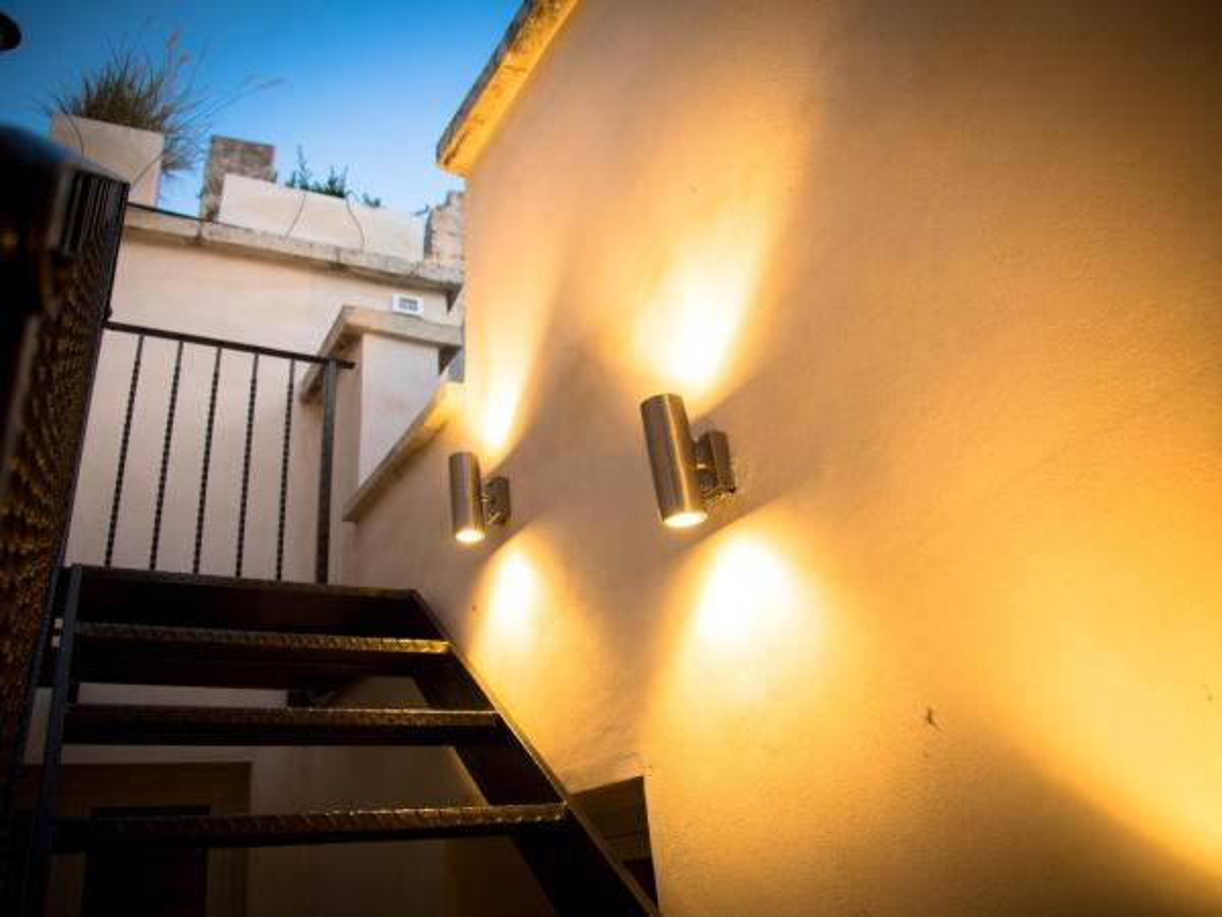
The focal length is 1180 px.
Please tell me how long the vertical railing baluster at x=123, y=449 is. A rough figure will do. Answer in a sentence. Answer: The physical length of the vertical railing baluster at x=123, y=449 comes to roughly 3 feet.
What's your best estimate of how long the metal post at x=324, y=471 is? A rough figure will do. Answer in a sentence. Answer: The longest measurement of the metal post at x=324, y=471 is around 3 feet.
At what distance from the camera does the metal post at x=324, y=471 appear? A rough figure will do. Answer in a sentence. Answer: From where the picture was taken, the metal post at x=324, y=471 is about 16 feet away.
